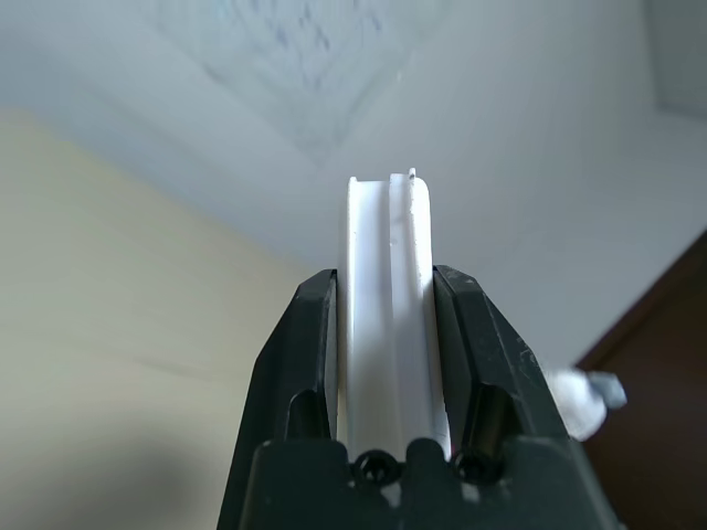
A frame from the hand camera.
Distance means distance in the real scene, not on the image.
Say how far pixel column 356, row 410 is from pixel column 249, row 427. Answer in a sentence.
distance from pixel column 356, row 410 to pixel column 249, row 427 is roughly 37 millimetres
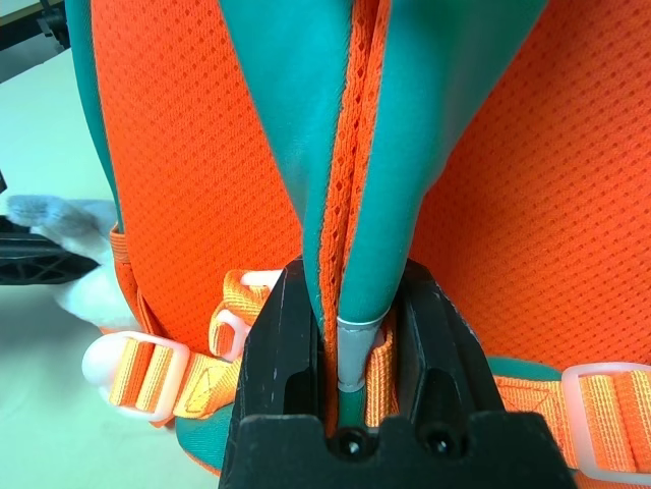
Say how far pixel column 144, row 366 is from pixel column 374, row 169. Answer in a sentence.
distance from pixel column 144, row 366 to pixel column 374, row 169 is roughly 125 millimetres
